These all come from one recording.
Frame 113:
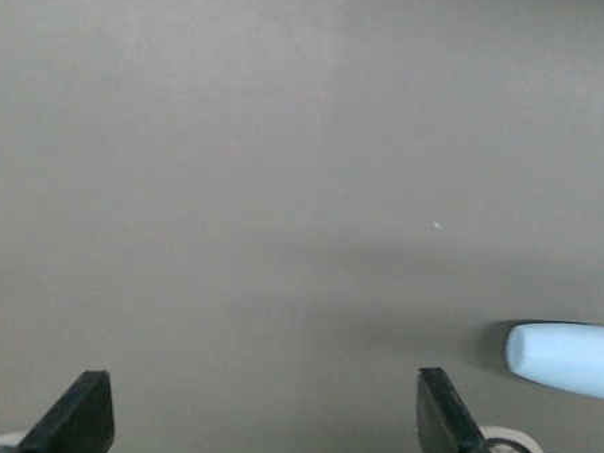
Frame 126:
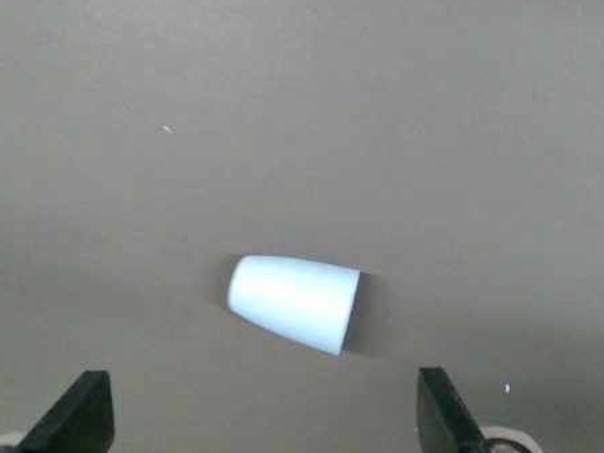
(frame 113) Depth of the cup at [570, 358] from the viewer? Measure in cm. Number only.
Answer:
55.3
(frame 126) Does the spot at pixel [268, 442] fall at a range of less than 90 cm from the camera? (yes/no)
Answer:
Yes.
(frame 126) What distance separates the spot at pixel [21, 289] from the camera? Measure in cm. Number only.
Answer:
54.8
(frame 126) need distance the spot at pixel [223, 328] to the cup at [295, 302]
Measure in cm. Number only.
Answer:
11.8
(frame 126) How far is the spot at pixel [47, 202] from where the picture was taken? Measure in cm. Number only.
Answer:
52.8
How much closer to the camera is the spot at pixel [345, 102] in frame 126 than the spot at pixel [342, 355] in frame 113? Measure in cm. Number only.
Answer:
13.8
